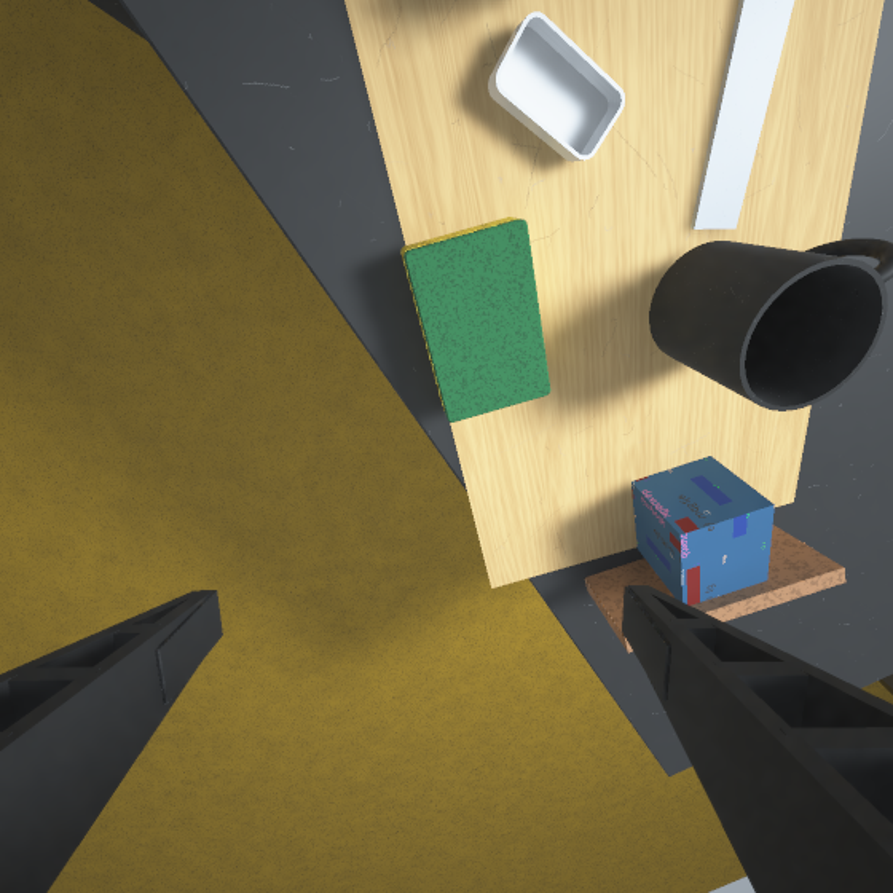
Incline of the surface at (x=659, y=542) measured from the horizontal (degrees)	90 deg
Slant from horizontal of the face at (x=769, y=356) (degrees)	90 deg
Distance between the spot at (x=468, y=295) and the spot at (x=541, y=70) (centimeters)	12.2 cm
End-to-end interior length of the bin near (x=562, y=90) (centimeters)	6.4 cm
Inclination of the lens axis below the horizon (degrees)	60 deg
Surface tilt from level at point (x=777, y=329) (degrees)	90 deg
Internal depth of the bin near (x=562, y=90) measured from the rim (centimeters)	1.6 cm
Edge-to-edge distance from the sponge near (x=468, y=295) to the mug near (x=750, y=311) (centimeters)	8.5 cm
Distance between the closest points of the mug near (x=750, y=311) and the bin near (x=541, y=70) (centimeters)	9.6 cm
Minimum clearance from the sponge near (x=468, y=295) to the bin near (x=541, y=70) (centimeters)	4.2 cm
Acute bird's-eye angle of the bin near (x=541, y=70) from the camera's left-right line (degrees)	32 deg
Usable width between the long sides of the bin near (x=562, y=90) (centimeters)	3.4 cm
